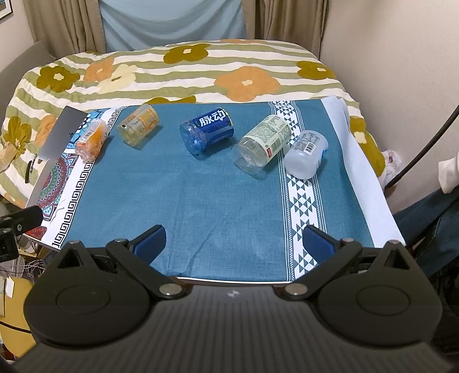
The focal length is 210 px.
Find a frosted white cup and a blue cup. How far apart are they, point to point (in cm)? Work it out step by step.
Frosted white cup: at (307, 153), depth: about 32.7 cm
Blue cup: at (206, 132), depth: about 36.6 cm
Offset in the image plane: about 16.9 cm
Depth offset = 36.6 - 32.7 = 3.9 cm
Distance = sqrt(offset in the image plane^2 + depth offset^2) = sqrt(16.9^2 + 3.9^2) = 17.3 cm
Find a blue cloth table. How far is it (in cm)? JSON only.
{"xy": [201, 195], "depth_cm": 35.4}
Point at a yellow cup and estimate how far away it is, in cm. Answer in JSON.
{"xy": [139, 124], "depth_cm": 39.5}
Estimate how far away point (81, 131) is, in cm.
46.5
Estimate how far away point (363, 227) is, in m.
0.270
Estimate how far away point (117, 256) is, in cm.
7.2
